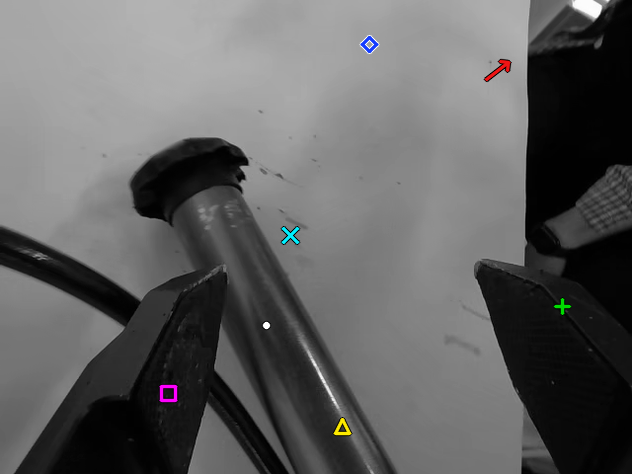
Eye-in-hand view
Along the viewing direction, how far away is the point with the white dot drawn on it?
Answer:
about 0.124 metres
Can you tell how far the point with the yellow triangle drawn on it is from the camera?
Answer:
about 0.115 metres
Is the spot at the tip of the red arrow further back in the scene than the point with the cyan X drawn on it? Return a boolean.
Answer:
true
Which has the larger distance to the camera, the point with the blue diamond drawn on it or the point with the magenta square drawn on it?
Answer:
the point with the blue diamond drawn on it
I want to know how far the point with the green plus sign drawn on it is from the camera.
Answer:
about 0.070 metres
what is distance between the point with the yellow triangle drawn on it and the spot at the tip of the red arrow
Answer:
about 0.328 metres
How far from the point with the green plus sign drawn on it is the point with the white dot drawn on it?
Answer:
about 0.083 metres
